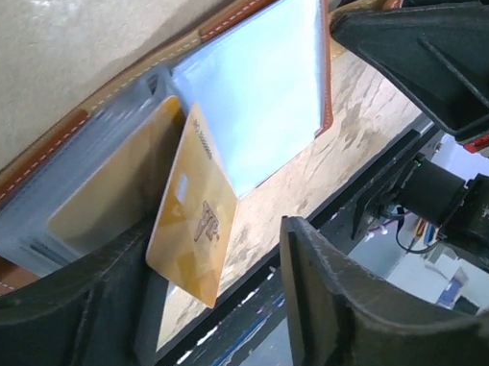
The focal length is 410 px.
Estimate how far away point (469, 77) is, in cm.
18.5
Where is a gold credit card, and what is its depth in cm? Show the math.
Position in the image: (116, 198)
Edge pixels: (71, 247), (180, 132)
Apparent size = sqrt((180 - 71)**2 + (247 - 132)**2) = 158 px
Actual size ~ 4.8 cm
Distance from the camera = focal length * actual size / apparent size = 410 * 4.8 / 158 = 12.5 cm
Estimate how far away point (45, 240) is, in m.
0.113
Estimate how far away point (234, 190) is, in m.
0.197
